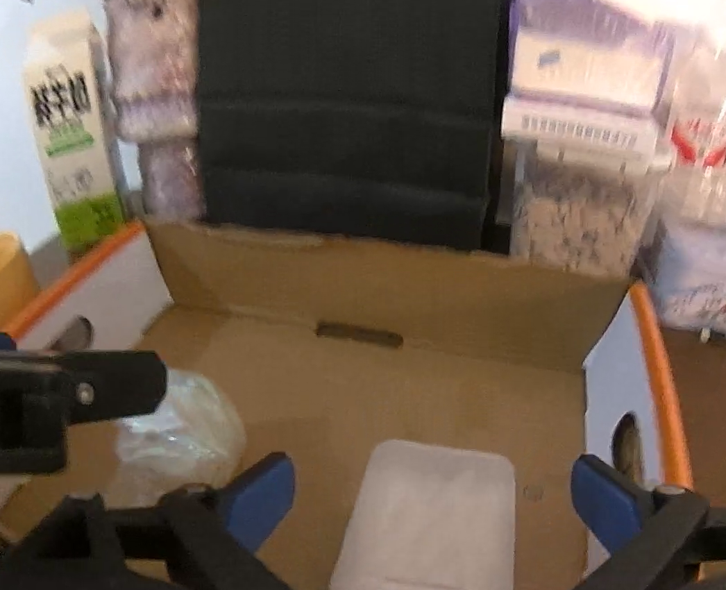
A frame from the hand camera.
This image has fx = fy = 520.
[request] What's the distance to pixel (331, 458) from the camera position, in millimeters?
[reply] 262 mm
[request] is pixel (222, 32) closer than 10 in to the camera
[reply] No
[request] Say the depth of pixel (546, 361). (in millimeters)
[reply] 308 mm
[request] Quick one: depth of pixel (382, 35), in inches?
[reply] 13.4 in
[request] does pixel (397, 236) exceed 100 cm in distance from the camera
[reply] No
